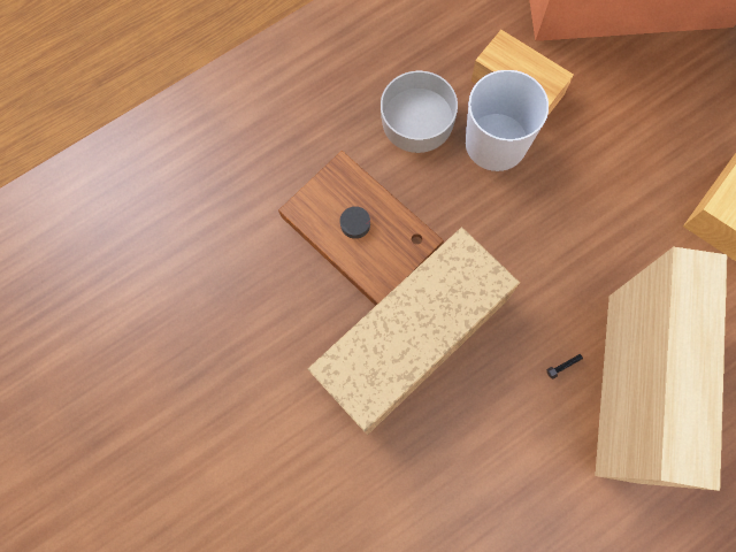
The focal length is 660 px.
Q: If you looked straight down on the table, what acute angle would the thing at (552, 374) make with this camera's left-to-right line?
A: Approx. 29 degrees
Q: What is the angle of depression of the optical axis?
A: Approx. 74 degrees
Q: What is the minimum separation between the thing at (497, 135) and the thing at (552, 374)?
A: Approx. 5.3 in
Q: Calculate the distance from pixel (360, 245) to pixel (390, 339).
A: Approx. 3.1 in
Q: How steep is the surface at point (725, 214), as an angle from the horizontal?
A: Approx. 1 degree
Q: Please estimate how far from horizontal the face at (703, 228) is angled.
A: Approx. 90 degrees
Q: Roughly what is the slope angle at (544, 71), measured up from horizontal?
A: Approx. 0 degrees
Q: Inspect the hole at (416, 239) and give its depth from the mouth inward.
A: Approx. 0.2 in
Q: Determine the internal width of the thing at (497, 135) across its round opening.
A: Approx. 1.9 in
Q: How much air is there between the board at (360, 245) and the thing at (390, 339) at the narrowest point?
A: Approx. 0.2 in
